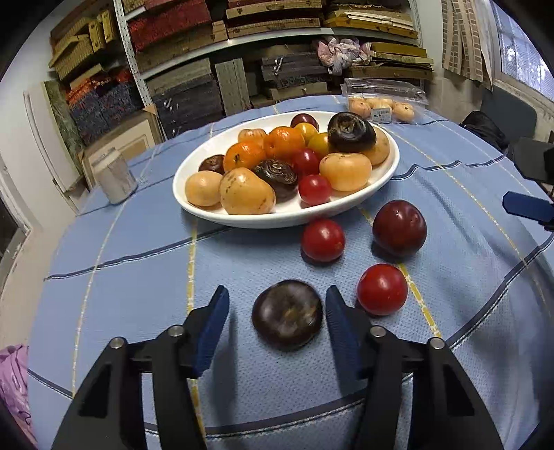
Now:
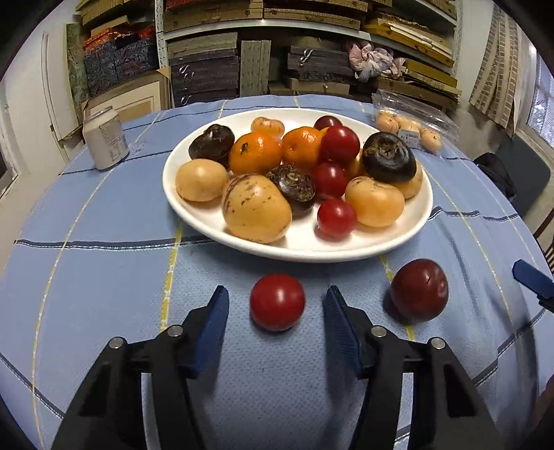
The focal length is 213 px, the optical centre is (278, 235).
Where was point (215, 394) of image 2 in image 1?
[237, 347]
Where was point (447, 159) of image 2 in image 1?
[424, 125]
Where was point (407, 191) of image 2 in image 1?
[375, 156]
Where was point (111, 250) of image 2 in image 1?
[139, 260]
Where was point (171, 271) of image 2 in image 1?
[192, 261]
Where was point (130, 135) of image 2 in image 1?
[135, 170]
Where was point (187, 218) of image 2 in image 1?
[197, 212]
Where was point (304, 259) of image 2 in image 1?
[289, 218]
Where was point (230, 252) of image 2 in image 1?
[237, 236]
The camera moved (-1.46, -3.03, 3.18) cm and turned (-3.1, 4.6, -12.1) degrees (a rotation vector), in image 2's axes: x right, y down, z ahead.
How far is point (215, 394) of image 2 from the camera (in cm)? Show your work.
Match in image 1: (237, 347)
Lens distortion: too large to triangulate
Estimated depth ≈ 9.0 cm
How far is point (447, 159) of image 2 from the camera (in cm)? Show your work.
Match in image 1: (424, 125)
Lens distortion: too large to triangulate
Estimated depth ≈ 29.6 cm
